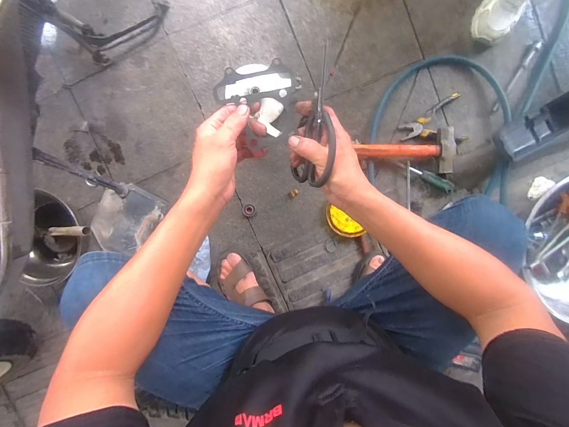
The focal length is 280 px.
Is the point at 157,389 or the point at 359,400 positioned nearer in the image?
the point at 359,400

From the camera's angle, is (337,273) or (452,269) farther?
(337,273)

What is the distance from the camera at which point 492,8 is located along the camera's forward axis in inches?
25.81

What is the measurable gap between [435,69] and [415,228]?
0.595 meters

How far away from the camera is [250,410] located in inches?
9.35

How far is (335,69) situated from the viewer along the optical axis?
28.31 inches

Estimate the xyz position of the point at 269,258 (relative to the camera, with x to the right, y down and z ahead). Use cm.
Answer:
(-4.0, 11.8, 73.5)

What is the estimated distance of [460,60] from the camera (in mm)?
722

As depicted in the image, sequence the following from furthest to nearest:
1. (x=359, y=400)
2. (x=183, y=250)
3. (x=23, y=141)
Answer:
(x=23, y=141)
(x=183, y=250)
(x=359, y=400)

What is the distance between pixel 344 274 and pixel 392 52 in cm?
59.3

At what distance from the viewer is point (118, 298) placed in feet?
0.960

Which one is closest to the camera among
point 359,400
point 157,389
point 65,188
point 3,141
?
point 359,400

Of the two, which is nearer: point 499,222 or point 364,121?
point 499,222

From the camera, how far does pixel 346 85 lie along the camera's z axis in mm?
731

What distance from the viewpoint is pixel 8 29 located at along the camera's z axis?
399 mm

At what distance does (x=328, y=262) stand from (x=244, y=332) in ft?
1.140

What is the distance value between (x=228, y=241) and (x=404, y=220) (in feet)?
1.615

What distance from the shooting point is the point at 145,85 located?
70.6cm

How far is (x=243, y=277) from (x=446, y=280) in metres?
0.461

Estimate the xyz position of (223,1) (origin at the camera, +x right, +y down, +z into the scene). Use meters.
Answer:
(-0.151, -0.528, 0.692)

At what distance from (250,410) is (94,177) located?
0.592 meters

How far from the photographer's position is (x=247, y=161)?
71.8cm

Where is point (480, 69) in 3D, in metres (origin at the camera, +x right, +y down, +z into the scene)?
(0.512, -0.376, 0.723)
